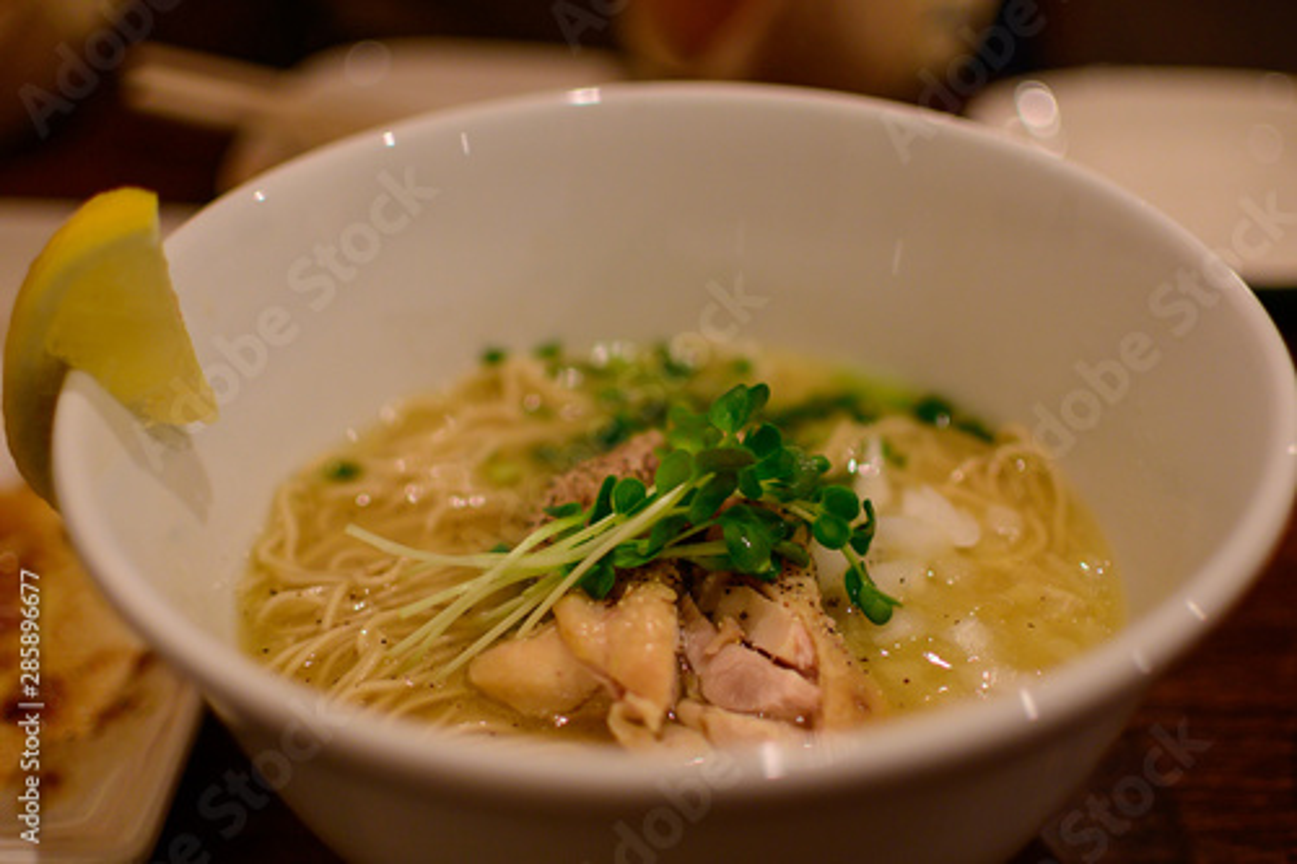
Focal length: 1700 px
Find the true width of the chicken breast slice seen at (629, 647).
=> The chicken breast slice seen at (629, 647) is approximately 2.6 centimeters in width.
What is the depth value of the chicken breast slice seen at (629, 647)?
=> Looking through the camera, the chicken breast slice seen at (629, 647) is about 32.3 centimeters away.
